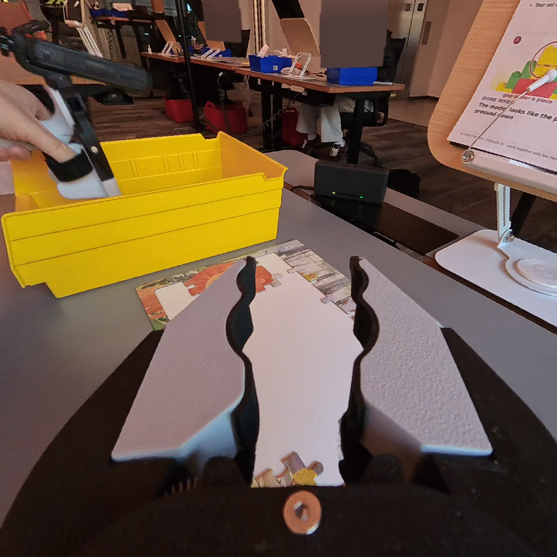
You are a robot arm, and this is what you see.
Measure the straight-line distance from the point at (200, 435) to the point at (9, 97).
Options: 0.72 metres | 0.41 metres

0.41 metres

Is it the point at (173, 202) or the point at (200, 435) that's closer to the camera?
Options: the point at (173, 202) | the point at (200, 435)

the point at (200, 435)

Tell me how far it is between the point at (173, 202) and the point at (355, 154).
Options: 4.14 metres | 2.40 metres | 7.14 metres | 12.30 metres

2.40 metres

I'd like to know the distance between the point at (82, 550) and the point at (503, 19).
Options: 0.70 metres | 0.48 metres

0.48 metres

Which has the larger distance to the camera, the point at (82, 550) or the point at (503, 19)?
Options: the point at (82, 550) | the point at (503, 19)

the point at (503, 19)

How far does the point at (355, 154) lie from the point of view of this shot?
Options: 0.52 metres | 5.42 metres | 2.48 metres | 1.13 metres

2.48 metres

